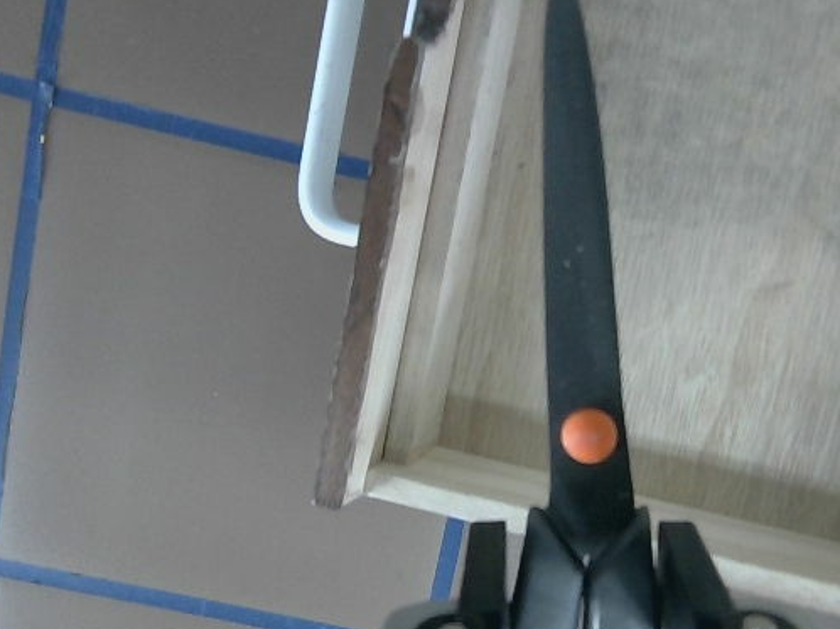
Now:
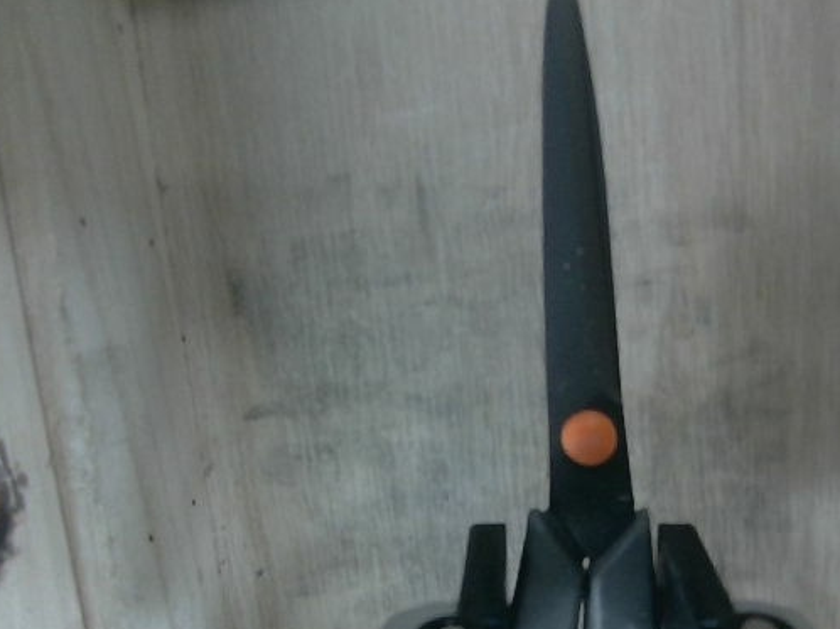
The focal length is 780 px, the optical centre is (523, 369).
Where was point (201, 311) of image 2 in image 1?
out of view
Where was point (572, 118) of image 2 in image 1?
moved
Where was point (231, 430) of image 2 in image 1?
hidden
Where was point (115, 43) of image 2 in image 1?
out of view
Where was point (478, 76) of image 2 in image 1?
out of view
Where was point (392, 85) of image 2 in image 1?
out of view
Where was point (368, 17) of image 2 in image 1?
out of view
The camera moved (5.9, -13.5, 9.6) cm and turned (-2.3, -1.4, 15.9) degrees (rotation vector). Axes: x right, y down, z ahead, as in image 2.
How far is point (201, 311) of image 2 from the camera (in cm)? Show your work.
Match in image 1: out of view, so can't triangulate
Depth by eye: about 19.0 cm
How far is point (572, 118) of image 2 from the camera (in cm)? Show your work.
Match in image 1: it moved, so can't triangulate
Depth by eye: about 14.2 cm
